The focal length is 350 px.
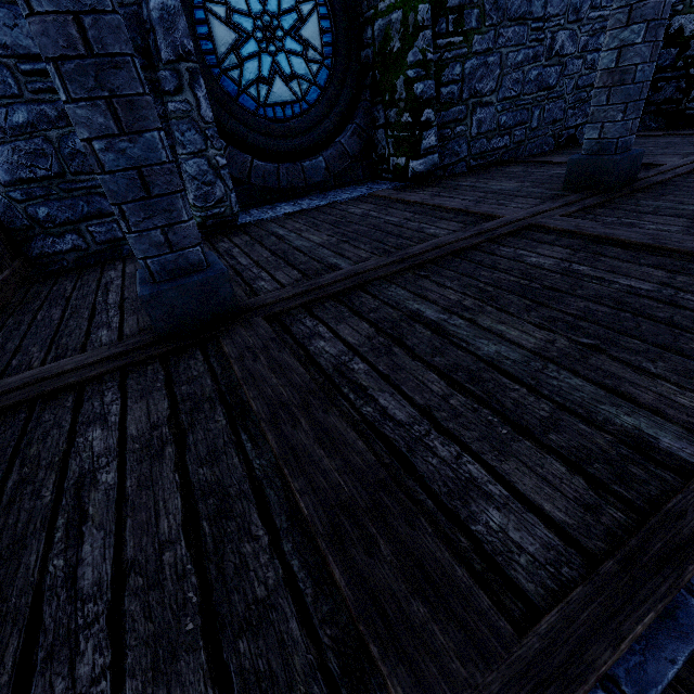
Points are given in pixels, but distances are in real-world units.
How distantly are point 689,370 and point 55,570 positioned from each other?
2.50 m

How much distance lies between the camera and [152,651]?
0.90 m

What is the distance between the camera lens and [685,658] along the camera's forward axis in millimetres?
849

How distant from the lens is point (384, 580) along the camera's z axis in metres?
0.93

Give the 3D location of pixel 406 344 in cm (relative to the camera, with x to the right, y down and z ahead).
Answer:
(33, -2, 193)

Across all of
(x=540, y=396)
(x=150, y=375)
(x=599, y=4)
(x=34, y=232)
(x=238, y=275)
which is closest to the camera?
(x=540, y=396)

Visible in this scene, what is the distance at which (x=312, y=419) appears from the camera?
1.48 m

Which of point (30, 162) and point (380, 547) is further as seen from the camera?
point (30, 162)

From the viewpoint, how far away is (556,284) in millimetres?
2273

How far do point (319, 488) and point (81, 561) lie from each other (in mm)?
793

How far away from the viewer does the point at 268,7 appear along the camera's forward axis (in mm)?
4844

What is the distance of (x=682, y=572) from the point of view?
87 cm

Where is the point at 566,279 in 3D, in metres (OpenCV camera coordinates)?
(1.47, -0.45, 2.32)

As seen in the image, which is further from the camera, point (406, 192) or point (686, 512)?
point (406, 192)

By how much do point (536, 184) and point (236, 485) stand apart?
5.21 meters

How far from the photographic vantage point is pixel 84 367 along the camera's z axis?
2.10 meters

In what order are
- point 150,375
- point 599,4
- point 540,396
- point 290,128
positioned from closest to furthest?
point 540,396
point 150,375
point 290,128
point 599,4

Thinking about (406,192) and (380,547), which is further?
(406,192)

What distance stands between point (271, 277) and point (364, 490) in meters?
2.28

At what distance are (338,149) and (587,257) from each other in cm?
466

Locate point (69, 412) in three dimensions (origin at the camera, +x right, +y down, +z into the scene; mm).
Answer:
(-1432, 339, 1793)

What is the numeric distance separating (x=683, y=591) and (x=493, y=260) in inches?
88.4

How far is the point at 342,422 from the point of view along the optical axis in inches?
56.8
